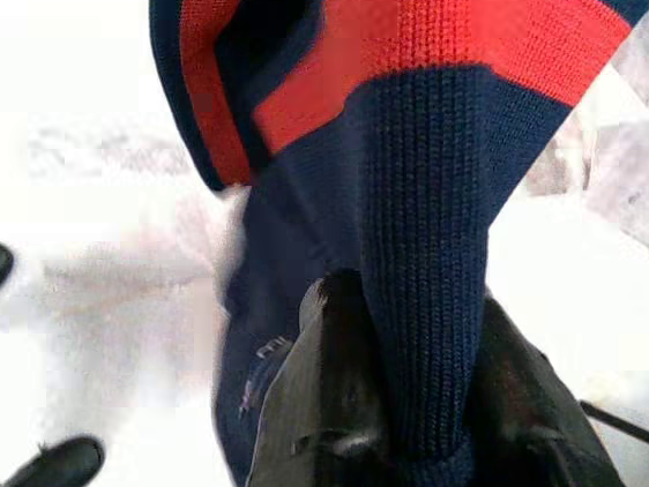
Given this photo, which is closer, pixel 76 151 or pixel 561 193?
pixel 76 151

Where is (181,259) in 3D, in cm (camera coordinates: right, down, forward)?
(-22.9, 2.4, 74.8)

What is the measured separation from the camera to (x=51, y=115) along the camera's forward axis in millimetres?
740

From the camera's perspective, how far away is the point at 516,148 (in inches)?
3.65

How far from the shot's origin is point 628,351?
946 mm

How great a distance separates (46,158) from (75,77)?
149 mm

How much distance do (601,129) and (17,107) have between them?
115.1 centimetres

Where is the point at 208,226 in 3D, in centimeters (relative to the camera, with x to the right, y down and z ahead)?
(-19.2, -2.8, 77.0)

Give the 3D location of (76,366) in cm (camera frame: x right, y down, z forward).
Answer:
(-35.9, 17.8, 67.5)

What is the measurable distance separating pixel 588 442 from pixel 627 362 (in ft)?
3.547

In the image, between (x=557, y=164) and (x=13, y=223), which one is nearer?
(x=13, y=223)

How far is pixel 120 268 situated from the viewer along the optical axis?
719 mm

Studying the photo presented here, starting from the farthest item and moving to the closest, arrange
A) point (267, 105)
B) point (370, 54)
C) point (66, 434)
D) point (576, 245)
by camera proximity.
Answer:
point (576, 245) → point (66, 434) → point (267, 105) → point (370, 54)

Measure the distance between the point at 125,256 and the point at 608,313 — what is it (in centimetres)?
92.8

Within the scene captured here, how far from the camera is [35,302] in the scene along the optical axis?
2.227ft

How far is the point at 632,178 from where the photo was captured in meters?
1.033

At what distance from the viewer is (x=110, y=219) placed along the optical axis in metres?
0.731

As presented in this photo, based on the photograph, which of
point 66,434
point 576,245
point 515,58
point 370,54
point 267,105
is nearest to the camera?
point 370,54

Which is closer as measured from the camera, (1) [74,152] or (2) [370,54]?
(2) [370,54]

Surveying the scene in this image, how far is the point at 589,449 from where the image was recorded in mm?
55

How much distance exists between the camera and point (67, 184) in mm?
725

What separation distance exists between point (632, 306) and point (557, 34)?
1.083m

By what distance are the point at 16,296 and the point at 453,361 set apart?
2.534ft
